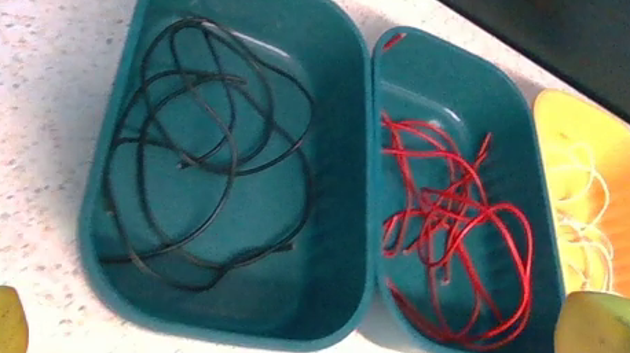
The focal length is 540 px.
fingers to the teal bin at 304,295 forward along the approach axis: 18.5 cm
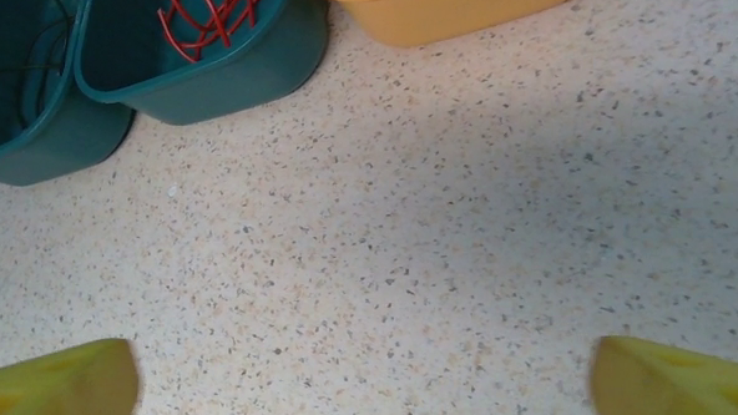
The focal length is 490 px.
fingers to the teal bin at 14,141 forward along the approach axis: 21.8 cm
